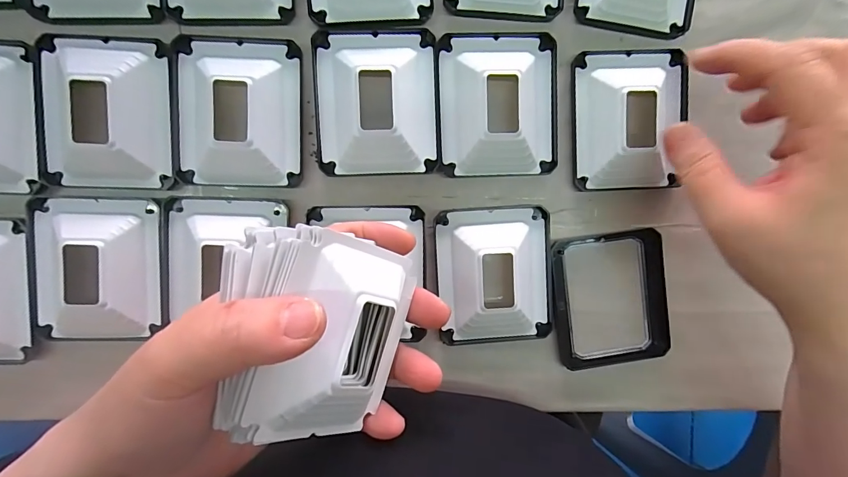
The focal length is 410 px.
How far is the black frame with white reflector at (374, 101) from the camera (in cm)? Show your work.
Opposite edges: (374, 31), (374, 174)
Real span ≈ 7.8 cm
Span in pixels = 174 - 31 = 143 px
Depth = focal length * real span / span in pixels = 410 * 7.8 / 143 = 22.4 cm
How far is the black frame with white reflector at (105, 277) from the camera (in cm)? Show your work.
Opposite edges: (98, 198), (98, 339)
Real span ≈ 7.6 cm
Span in pixels = 339 - 198 = 141 px
Depth = focal length * real span / span in pixels = 410 * 7.6 / 141 = 22.1 cm
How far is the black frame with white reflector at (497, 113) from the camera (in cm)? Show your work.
Opposite edges: (497, 33), (497, 175)
Real span ≈ 8.0 cm
Span in pixels = 175 - 33 = 142 px
Depth = focal length * real span / span in pixels = 410 * 8.0 / 142 = 23.1 cm
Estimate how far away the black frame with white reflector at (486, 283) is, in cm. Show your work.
Opposite edges: (492, 208), (492, 341)
Real span ≈ 7.7 cm
Span in pixels = 341 - 208 = 133 px
Depth = focal length * real span / span in pixels = 410 * 7.7 / 133 = 23.7 cm
